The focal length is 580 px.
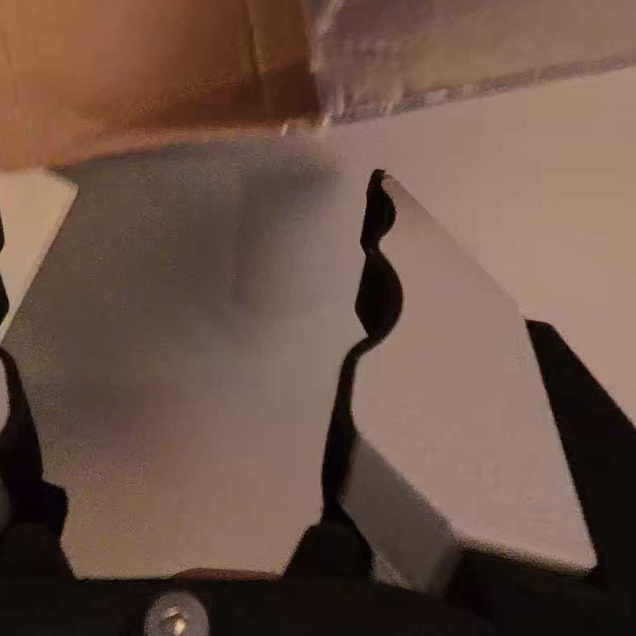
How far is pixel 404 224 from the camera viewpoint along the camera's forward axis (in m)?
0.12

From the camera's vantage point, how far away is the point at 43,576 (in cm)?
5.6

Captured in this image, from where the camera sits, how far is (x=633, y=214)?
188mm

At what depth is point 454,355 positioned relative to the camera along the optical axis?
0.297 ft

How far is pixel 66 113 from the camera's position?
145mm

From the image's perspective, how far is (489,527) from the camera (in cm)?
7.1

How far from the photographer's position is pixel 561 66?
0.330 feet

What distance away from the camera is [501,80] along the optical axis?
0.10 meters
